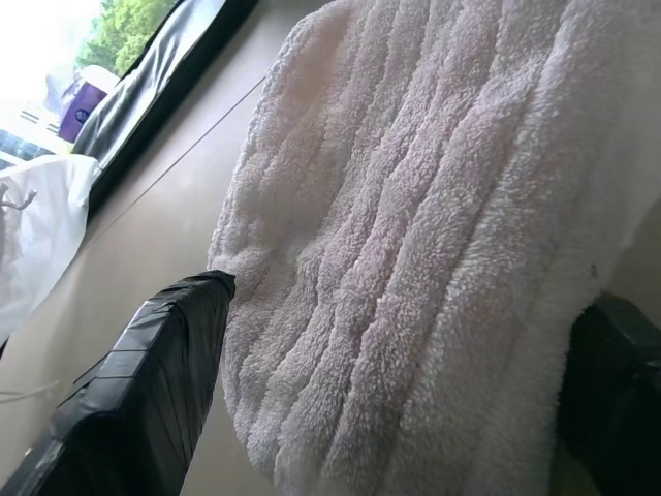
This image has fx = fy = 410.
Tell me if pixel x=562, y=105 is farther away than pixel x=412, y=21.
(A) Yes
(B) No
(B) No
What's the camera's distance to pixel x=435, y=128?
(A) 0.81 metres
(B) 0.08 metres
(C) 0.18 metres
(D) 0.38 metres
(B) 0.08 metres
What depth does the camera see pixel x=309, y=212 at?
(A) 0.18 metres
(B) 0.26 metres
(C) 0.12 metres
(C) 0.12 metres
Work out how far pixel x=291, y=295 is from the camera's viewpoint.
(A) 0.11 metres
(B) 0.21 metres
(A) 0.11 metres
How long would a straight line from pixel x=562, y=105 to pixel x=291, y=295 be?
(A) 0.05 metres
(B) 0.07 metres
(B) 0.07 metres
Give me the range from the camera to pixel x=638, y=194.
0.06 metres
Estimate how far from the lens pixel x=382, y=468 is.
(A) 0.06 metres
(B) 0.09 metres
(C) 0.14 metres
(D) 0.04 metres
(A) 0.06 metres
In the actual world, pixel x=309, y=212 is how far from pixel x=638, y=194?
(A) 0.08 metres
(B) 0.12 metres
(A) 0.08 metres
